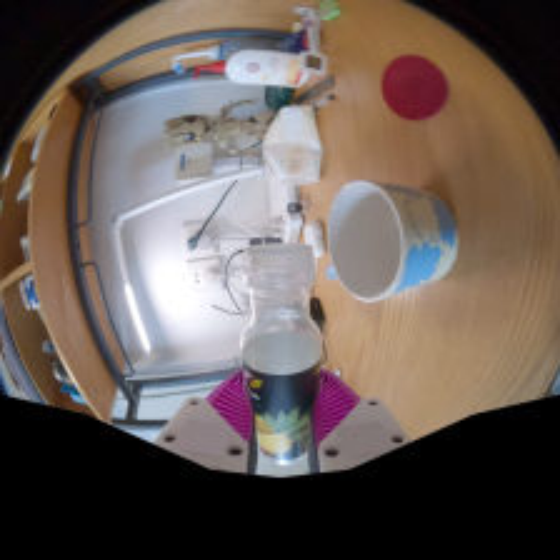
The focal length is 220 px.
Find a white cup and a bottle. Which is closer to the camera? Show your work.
White cup: at (383, 241), depth ≈ 17.4 cm
Bottle: at (281, 341), depth ≈ 9.8 cm
Comparison: 9.8 < 17.4
Answer: bottle
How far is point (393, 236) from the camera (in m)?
0.17
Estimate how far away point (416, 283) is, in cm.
12.5
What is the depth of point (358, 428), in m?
0.07
